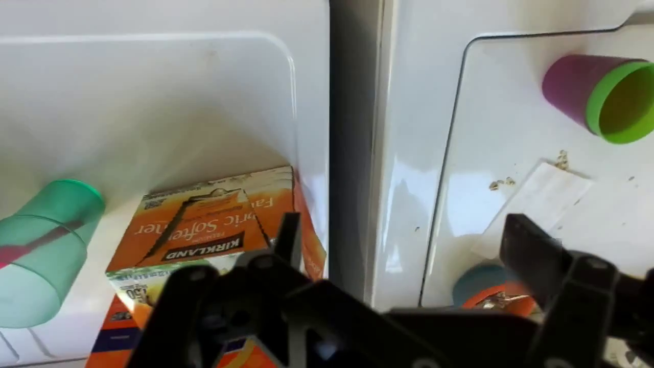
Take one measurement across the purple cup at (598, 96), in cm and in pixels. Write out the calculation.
Real size ≈ 8.1 cm
Edge pixels: (596, 135), (601, 55)
Size in pixels = √((601 − 596)² + (135 − 55)²) = 80 px
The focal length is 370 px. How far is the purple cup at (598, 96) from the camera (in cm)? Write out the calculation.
Distance = focal length × real size ÷ size in pixels = 370 × 8.1 ÷ 80 = 37.5 cm
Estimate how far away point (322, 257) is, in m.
0.44
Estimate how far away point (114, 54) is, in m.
0.35
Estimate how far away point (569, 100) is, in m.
0.38
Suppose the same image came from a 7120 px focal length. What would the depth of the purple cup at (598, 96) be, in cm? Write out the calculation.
Distance = focal length × real size ÷ size in pixels = 7120 × 8.1 ÷ 80 = 720.9 cm
